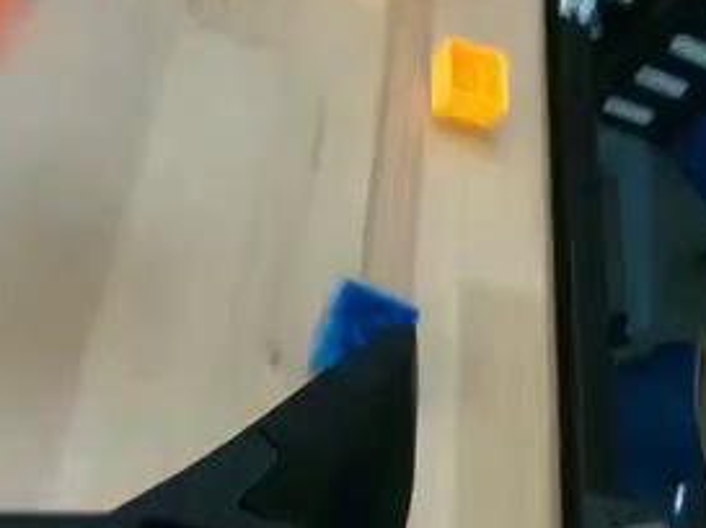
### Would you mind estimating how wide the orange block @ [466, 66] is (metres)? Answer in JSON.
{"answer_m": 0.035}

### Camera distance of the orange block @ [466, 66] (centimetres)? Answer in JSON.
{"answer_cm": 40.5}

